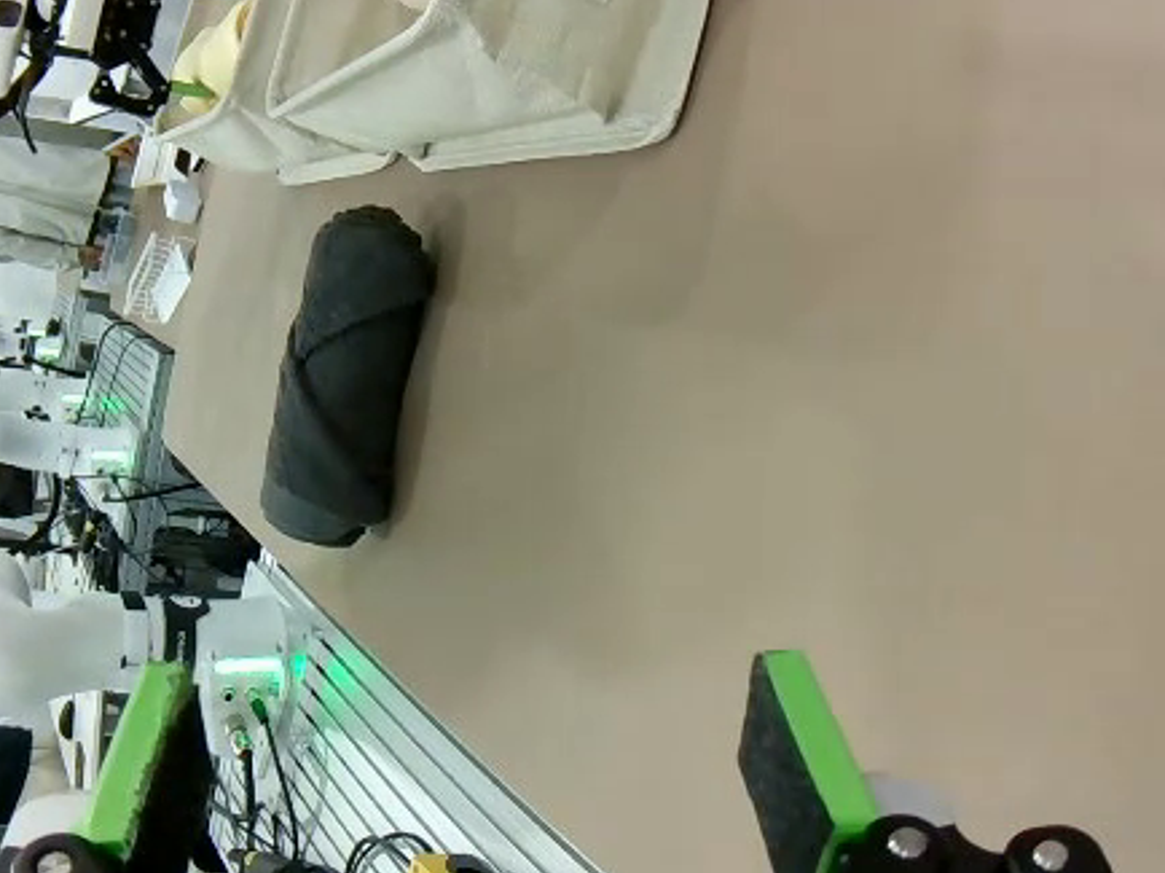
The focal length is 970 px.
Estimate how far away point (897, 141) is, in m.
0.33
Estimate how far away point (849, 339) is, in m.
0.34
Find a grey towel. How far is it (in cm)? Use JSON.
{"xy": [347, 385], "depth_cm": 58.0}
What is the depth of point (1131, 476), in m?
0.24
